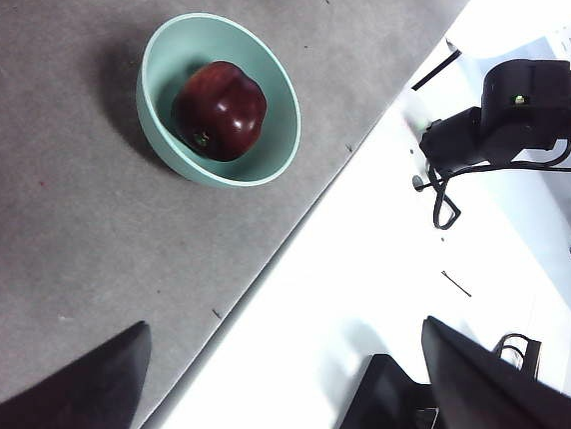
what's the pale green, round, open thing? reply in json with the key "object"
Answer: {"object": "bowl"}
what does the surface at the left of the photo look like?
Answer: it's a flat, grey surface with a few small specks and marks on it.
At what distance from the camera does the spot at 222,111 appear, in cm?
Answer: The camera is 30.8 cm from the spot at 222,111.
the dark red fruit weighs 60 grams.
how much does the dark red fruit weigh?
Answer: the dark red fruit weighs 60 grams.
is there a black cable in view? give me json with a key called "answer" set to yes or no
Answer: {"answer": "yes"}
